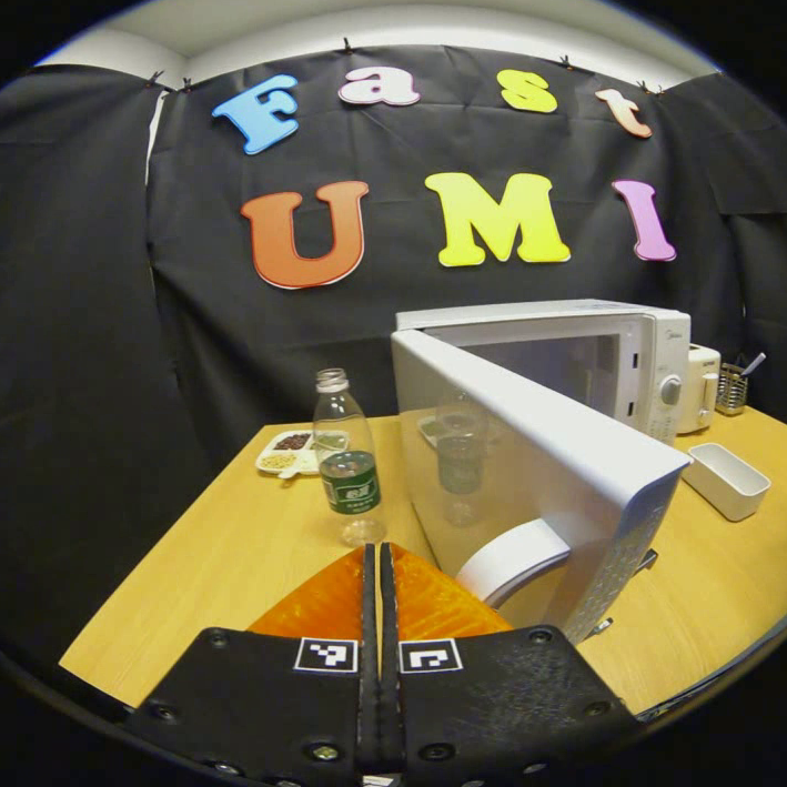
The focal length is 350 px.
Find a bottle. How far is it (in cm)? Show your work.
Location: (342, 444)
Edges: (317, 464), (373, 450)
Apparent size = sqrt((373 - 317)^2 + (464 - 450)^2) = 58 px
True size: about 5.6 cm
Depth = focal length * true size / apparent size = 350 * 5.6 / 58 = 33.8 cm
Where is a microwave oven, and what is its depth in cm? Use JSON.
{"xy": [598, 350], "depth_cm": 42.3}
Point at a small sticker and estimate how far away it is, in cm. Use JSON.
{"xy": [426, 655], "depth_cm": 6.1}
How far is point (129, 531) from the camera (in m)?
0.592
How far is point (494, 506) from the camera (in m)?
0.157
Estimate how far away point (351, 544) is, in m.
0.359
